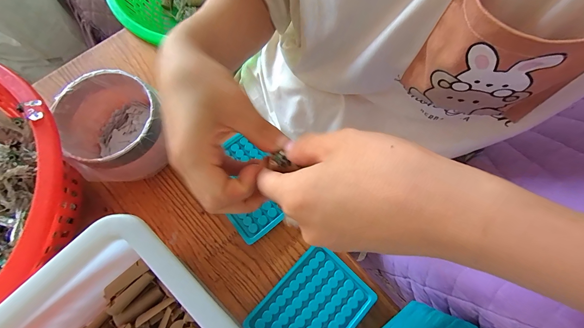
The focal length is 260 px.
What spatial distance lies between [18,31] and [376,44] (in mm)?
824

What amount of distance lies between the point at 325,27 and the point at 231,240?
0.271 meters

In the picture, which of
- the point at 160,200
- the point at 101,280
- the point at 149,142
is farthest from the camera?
the point at 160,200

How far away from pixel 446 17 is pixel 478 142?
14.9 cm

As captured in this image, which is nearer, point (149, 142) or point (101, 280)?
point (101, 280)

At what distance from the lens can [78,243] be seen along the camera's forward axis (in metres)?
0.218

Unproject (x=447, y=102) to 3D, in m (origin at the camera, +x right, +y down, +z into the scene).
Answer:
(0.139, -0.054, 0.232)

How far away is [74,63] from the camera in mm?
415

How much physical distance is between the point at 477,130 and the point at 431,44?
12.4cm

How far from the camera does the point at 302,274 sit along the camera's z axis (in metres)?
0.318

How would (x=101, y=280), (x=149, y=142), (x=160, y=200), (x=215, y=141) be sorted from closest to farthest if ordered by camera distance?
(x=215, y=141)
(x=101, y=280)
(x=149, y=142)
(x=160, y=200)

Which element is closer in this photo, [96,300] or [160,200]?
[96,300]

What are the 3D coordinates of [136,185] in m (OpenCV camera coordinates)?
(-0.213, 0.029, 0.359)

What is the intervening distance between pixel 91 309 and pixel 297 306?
221 mm

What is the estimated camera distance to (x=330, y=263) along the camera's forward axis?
32.2cm

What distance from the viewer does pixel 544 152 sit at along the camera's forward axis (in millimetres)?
287

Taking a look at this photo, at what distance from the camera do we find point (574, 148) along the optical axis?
10.18 inches

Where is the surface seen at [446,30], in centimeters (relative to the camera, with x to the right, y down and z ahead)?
(10.9, -9.4, 18.2)

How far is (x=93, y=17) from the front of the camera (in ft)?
1.991

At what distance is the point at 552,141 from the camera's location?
0.952 ft

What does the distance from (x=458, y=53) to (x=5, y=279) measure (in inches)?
15.46

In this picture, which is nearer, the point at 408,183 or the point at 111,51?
the point at 408,183

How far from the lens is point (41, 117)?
0.859 feet
